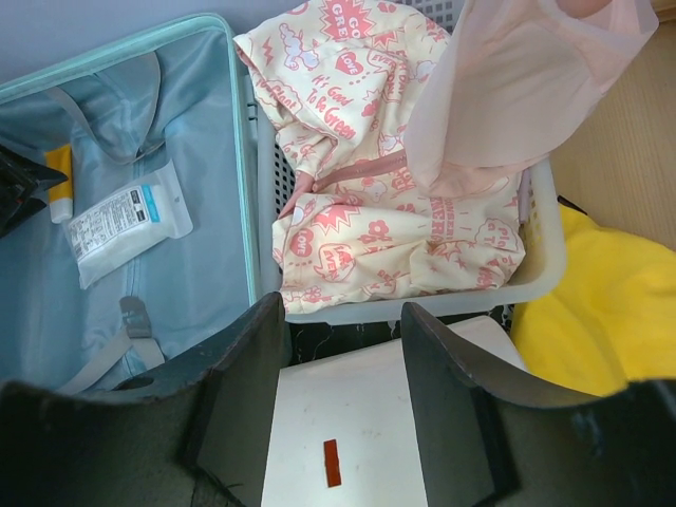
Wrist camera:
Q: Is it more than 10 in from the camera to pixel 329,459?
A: No
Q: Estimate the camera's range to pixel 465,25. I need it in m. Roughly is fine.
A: 0.23
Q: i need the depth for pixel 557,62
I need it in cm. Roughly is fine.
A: 27
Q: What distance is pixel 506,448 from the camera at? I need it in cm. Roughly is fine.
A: 6
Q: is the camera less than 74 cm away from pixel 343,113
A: Yes
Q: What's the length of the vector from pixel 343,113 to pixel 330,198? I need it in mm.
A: 82
